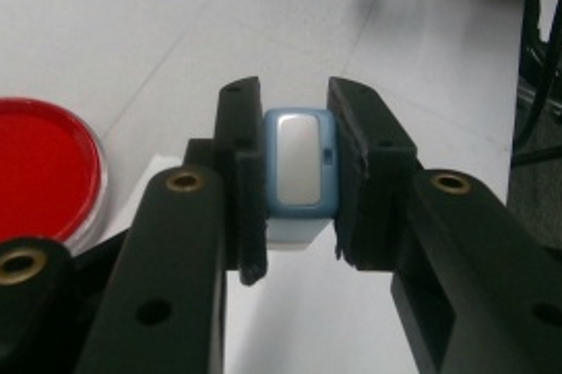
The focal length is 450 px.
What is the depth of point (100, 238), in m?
0.18
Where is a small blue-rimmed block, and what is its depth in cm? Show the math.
Pixel: (300, 129)
Opposite edges: (300, 107), (303, 217)
Size in pixels = √((303 - 300)² + (217 - 107)²) = 110 px
Real size ≈ 2.5 cm
Depth = focal length × real size / size in pixels = 450 × 2.5 / 110 = 10.2 cm
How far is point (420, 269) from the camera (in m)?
0.08
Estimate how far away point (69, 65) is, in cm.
22.5
